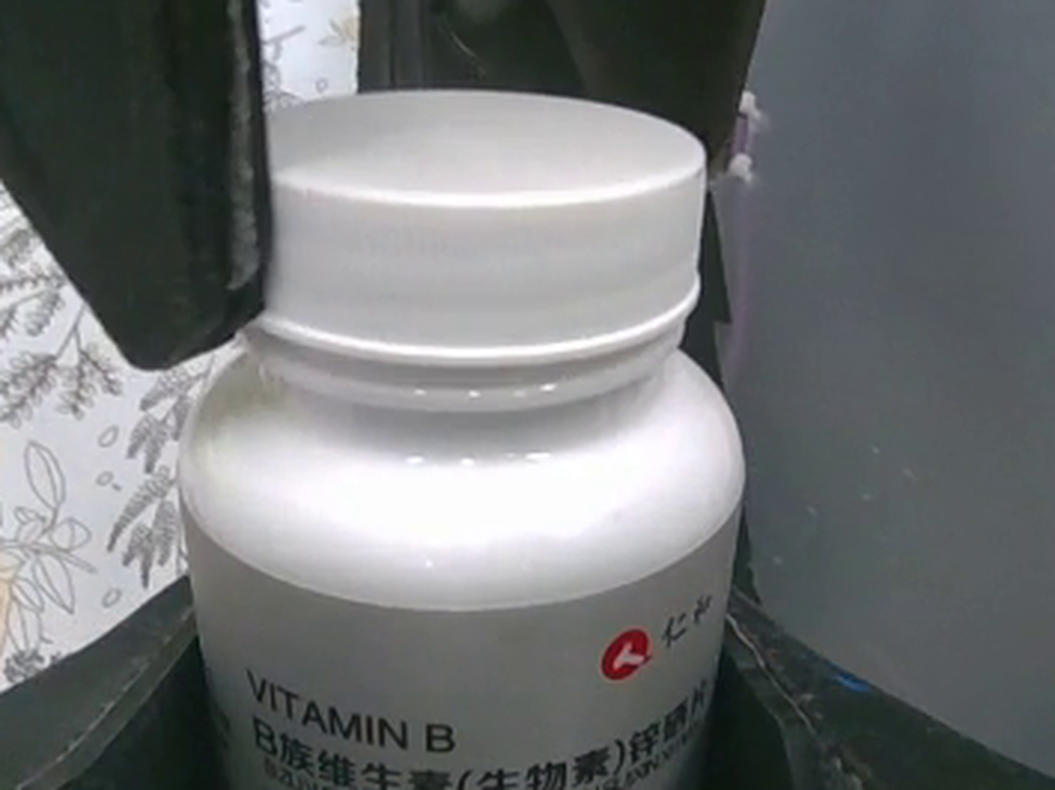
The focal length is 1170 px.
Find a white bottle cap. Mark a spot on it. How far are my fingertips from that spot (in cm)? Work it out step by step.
Where the fingertips would meet: at (463, 581), depth ≈ 14.9 cm
White bottle cap: at (454, 228), depth ≈ 7.9 cm
Ahead = object depth - fingertip depth = 7.9 - 14.9 = -7.0 cm
Right of the fingertips ≈ 0.0 cm
Down from the fingertips ≈ -3.2 cm
Distance = sqrt(ahead^2 + right^2 + down^2) = sqrt((-7.0)^2 + 0.0^2 + (-3.2)^2) = 7.7 cm
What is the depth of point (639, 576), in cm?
8.8
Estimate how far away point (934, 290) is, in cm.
47.3
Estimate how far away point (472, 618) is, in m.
0.09
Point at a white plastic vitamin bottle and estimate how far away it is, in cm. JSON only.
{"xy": [460, 472], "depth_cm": 8.7}
